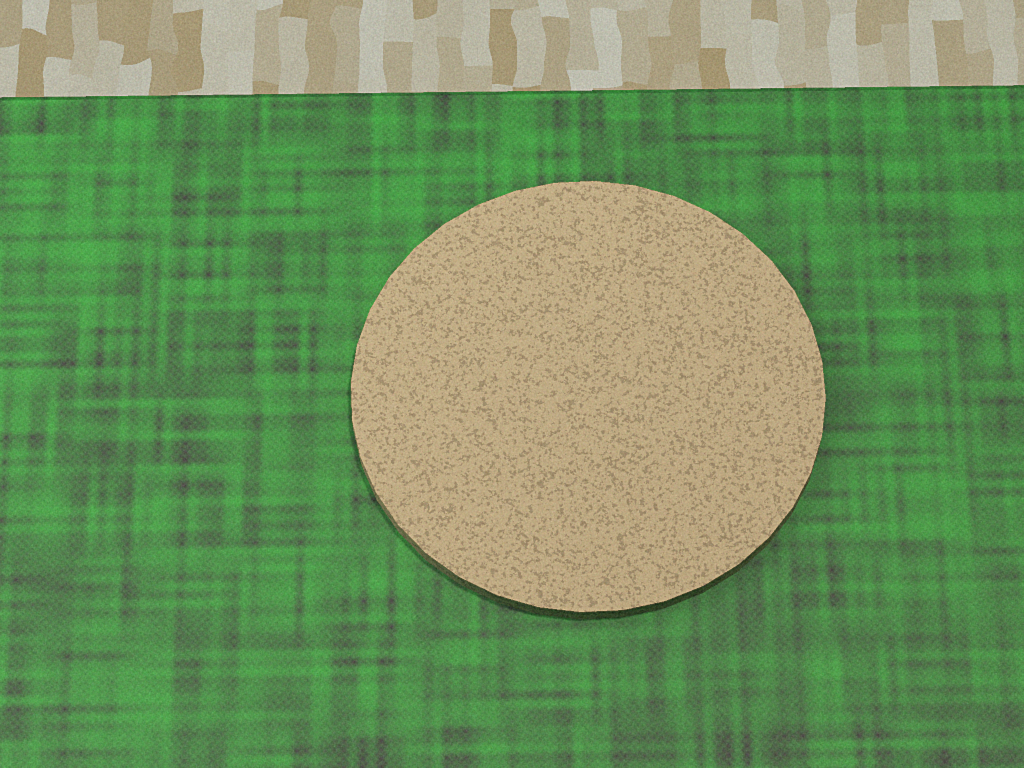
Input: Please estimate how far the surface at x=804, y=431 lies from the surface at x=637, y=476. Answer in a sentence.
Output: In the real scene, the surface at x=804, y=431 and the surface at x=637, y=476 are separated by 0.035 meters, point to point.
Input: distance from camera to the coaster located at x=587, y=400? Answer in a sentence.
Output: Looking through the camera, the coaster located at x=587, y=400 is about 0.670 meters away.
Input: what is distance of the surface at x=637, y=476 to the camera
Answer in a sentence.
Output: The surface at x=637, y=476 sits 0.663 meters from the camera.
